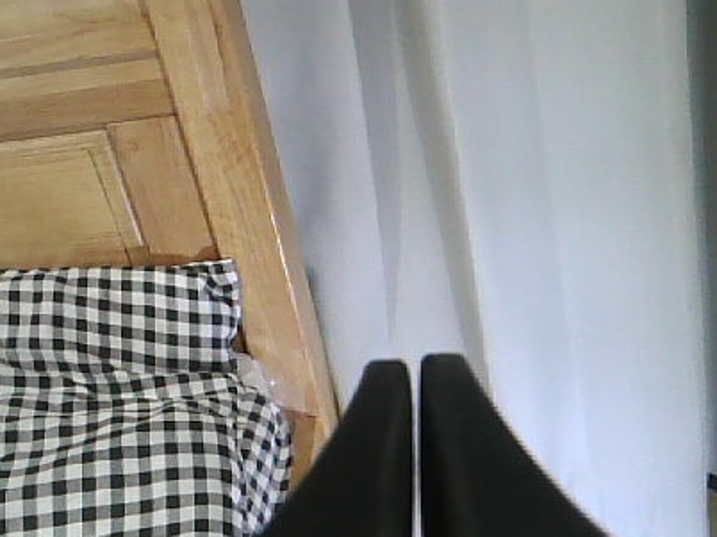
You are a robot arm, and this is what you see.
* **nearer of the surface at (x=200, y=261) and the surface at (x=593, y=402):** The surface at (x=200, y=261).
* **the surface at (x=339, y=27) depth estimate:** 85 cm.
* **farther one between the surface at (x=450, y=304) and the surface at (x=380, y=525):** The surface at (x=450, y=304).
* **the surface at (x=25, y=175) distance to camera:** 80 cm.
* **measured distance the surface at (x=339, y=27) to the surface at (x=450, y=304):** 31 cm.
